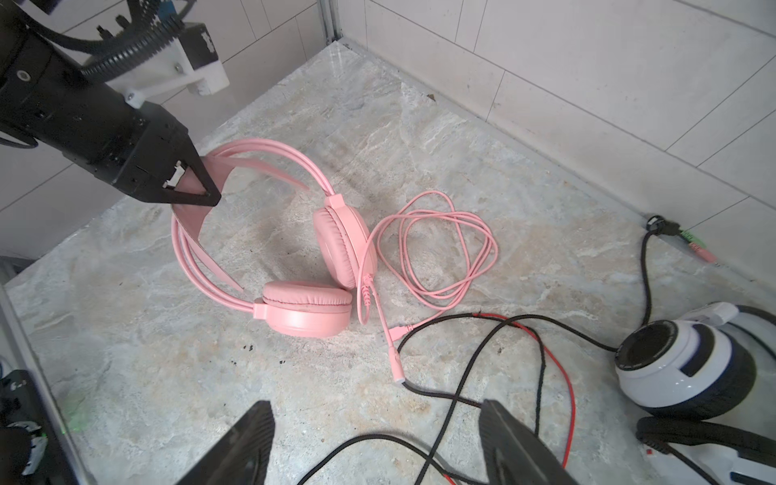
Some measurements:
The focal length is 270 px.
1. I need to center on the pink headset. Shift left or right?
left
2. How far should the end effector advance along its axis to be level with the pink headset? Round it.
0.17 meters
